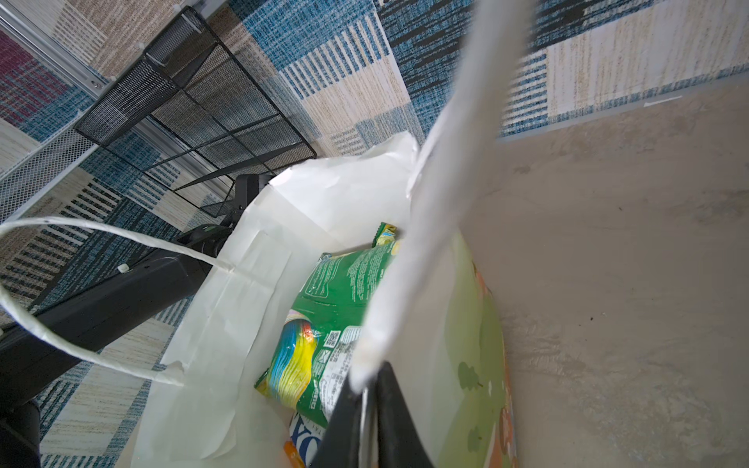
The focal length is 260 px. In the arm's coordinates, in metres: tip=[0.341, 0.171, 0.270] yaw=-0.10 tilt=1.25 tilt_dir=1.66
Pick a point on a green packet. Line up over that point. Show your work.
Green packet: pixel (302, 379)
Going straight down, the gripper lands at: (490, 445)
Gap right in the picture ≈ -0.083 m
Gap up in the picture ≈ 0.024 m
Picture right, in the arm's axes = (cos(yaw), sin(yaw)) = (cos(-0.10), sin(-0.10)) = (0.995, -0.100)
Picture up, in the arm's axes = (-sin(yaw), cos(yaw)) = (0.100, 0.995)
Move = gap right × picture right + gap up × picture up = -0.083 × (0.995, -0.100) + 0.024 × (0.100, 0.995) = (-0.080, 0.032) m
New position = tip + move = (0.341, 0.171) + (-0.080, 0.032) = (0.261, 0.203) m
Distance to move = √((-0.080)² + 0.032²) = 0.086 m
Lined up already (within 0.02 m)? 0.086 ≥ 0.02, so no
